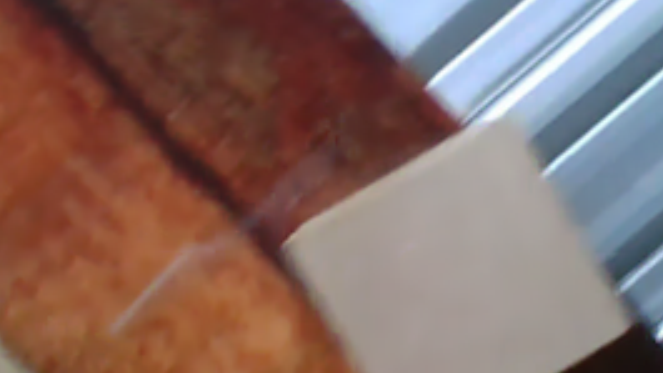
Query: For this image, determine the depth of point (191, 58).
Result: From where the picture was taken, point (191, 58) is about 32 cm away.
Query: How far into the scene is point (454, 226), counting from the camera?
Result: The camera sees point (454, 226) at a depth of 26 cm.
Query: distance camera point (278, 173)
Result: The range from the camera to point (278, 173) is 32 cm.
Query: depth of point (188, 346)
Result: The distance from the camera to point (188, 346) is 32 cm.
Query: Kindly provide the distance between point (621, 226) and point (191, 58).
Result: distance from point (621, 226) to point (191, 58) is roughly 13 cm
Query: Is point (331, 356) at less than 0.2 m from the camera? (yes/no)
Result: No
